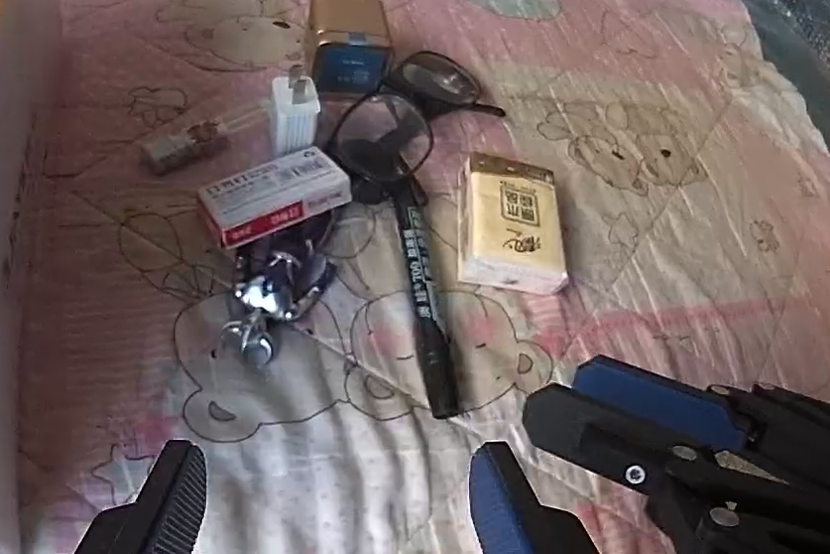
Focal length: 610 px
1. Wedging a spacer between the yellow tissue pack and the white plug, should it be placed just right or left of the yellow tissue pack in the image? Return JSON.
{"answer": "left"}
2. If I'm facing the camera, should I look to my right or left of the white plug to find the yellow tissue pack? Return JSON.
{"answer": "left"}
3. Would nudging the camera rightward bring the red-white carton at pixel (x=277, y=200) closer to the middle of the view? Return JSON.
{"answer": "no"}
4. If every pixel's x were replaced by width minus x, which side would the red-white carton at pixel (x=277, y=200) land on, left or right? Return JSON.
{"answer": "right"}
